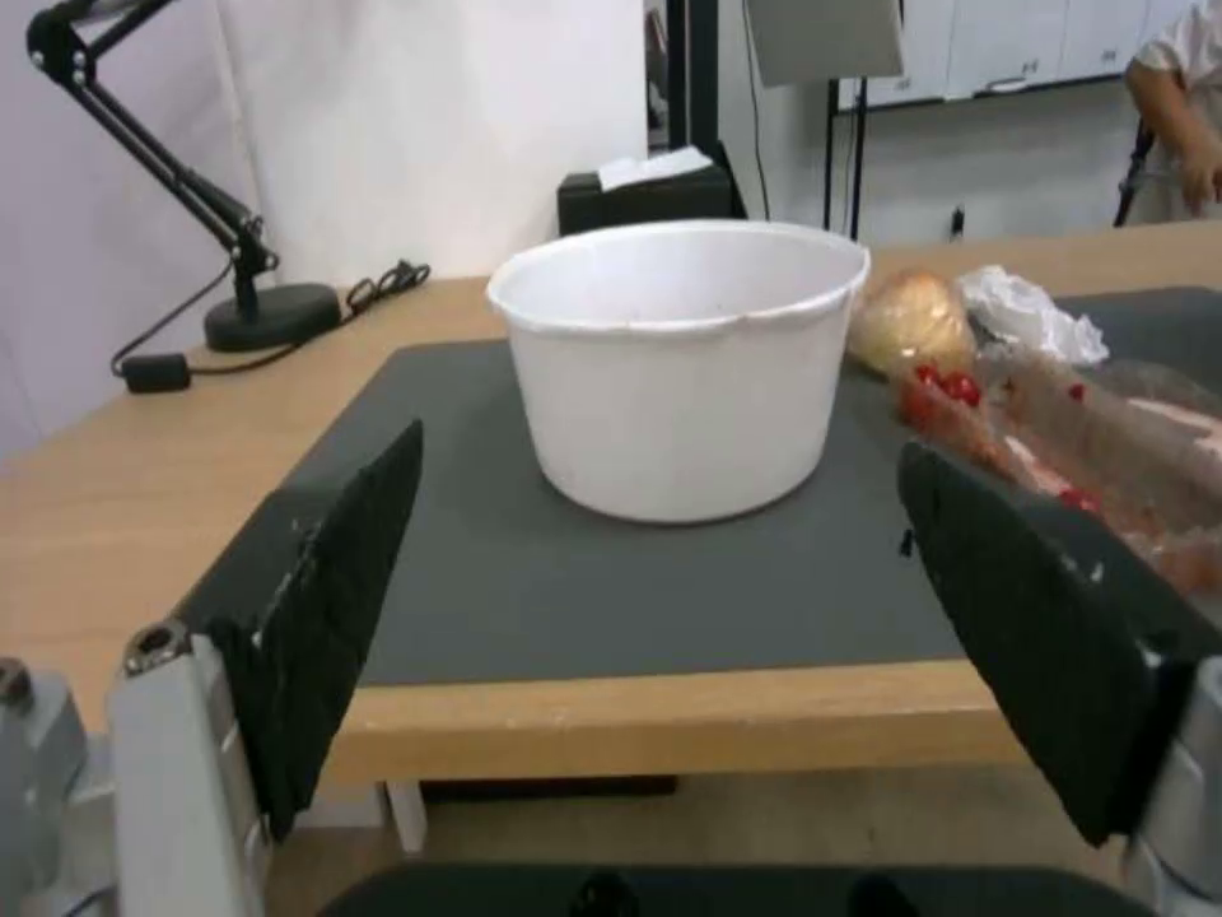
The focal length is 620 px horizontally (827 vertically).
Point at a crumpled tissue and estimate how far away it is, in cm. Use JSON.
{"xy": [1025, 311], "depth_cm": 53.2}
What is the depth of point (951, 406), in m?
0.39
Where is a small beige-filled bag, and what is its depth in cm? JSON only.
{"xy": [908, 319], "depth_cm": 47.0}
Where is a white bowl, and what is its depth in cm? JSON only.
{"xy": [681, 369], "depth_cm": 31.5}
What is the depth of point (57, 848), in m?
0.07
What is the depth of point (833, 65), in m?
1.79
